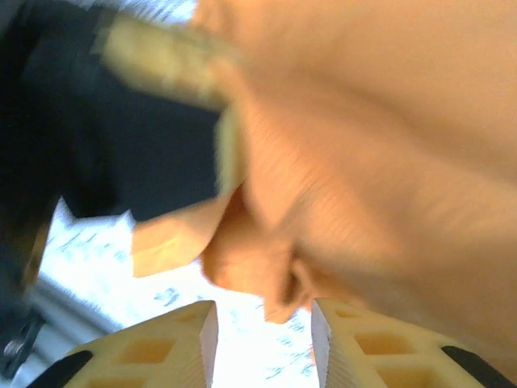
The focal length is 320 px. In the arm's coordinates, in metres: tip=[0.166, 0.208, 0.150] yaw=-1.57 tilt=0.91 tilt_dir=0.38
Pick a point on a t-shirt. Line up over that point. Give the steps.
T-shirt: at (380, 145)
Where the gripper would land: (351, 316)
Error right in the picture: about 0.035 m
Error up in the picture: about 0.118 m
Picture right, in the arm's axes = (cos(yaw), sin(yaw)) = (cos(-1.57), sin(-1.57)) = (0.001, -1.000)
Picture up, in the arm's axes = (-sin(yaw), cos(yaw)) = (1.000, 0.001)
Move = error right * picture right + error up * picture up = 0.035 * (0.001, -1.000) + 0.118 * (1.000, 0.001) = (0.118, -0.035) m
Goal = tip + move = (0.166, 0.208) + (0.118, -0.035) = (0.284, 0.173) m
Distance to move = sqrt(0.118^2 + (-0.035)^2) = 0.123 m
Lined up already (within 0.02 m)? 0.123 >= 0.02, so no
